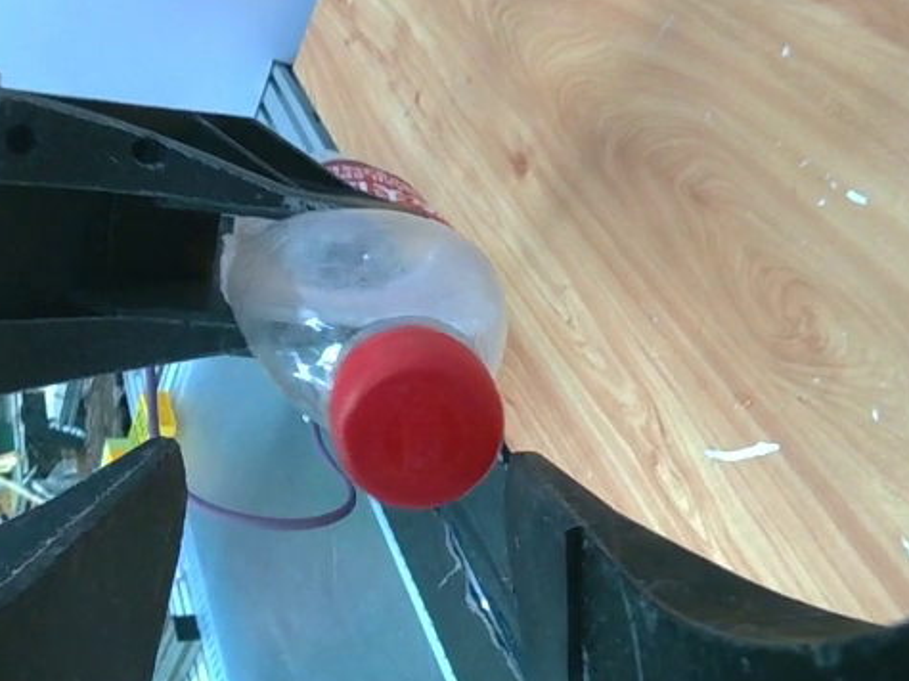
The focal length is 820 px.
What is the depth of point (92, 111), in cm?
21.3
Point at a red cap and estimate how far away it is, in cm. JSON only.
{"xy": [420, 416], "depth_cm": 14.0}
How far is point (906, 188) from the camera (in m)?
0.282
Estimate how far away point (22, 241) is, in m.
0.220
